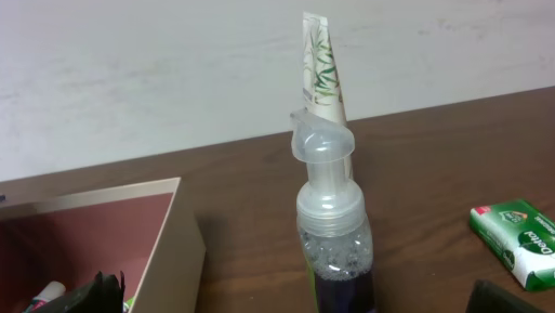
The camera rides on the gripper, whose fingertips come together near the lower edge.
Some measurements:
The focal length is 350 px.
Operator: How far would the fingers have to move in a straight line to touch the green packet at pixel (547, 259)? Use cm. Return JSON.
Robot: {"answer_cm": 26.9}
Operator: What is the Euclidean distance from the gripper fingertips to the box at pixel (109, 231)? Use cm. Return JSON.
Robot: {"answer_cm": 31.8}
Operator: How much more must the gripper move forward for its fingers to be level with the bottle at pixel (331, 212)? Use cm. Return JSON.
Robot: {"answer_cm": 9.5}
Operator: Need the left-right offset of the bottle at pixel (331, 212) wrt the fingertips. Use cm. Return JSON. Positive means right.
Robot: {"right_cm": 2.0}
